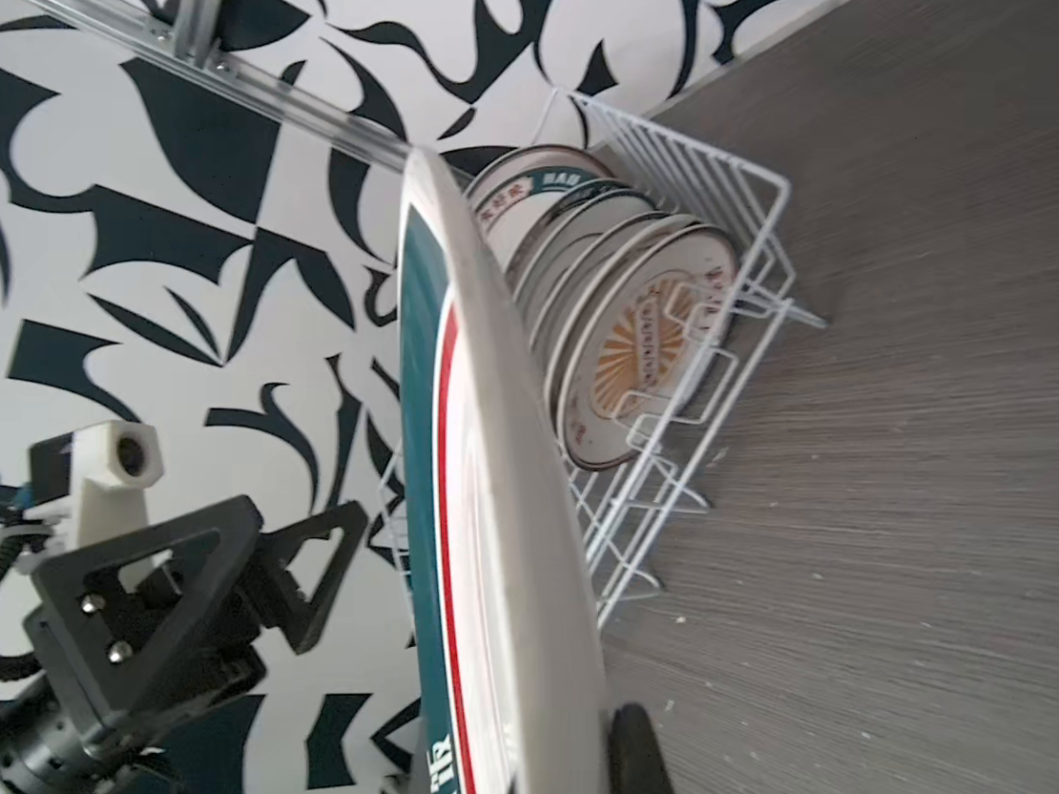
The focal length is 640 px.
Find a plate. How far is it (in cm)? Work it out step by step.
Position in the image: (632, 354)
Endpoints: (582, 467), (698, 224)
Span in pixels = sqrt((698 - 582)**2 + (467 - 224)**2) = 269 px
Physical span ~ 16.6 cm
Depth = focal length * physical span / span in pixels = 640 * 16.6 / 269 = 39.5 cm
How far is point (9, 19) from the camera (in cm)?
65.3
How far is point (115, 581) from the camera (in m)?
0.26
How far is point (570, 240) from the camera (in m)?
0.43
